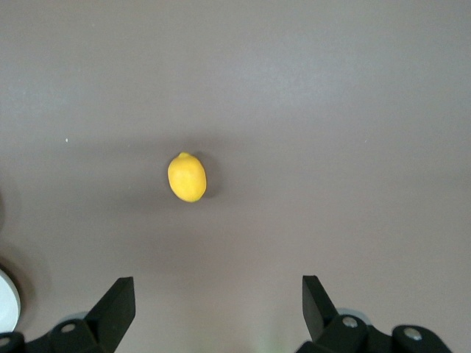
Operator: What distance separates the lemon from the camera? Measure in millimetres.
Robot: It's roughly 498 millimetres from the lens.
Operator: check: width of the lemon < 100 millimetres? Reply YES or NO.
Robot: YES
